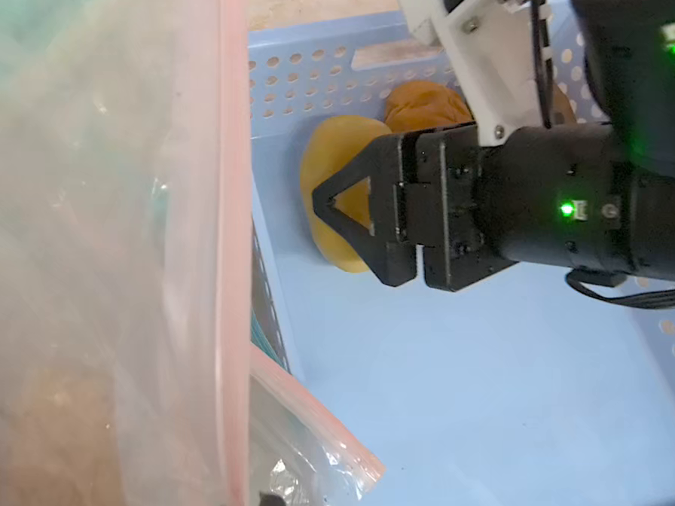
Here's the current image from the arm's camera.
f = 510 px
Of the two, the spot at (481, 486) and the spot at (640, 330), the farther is the spot at (640, 330).
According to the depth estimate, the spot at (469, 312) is 35.1 cm from the camera.
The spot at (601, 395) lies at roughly 35.1 cm from the camera.
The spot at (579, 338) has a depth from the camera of 36.3 cm.
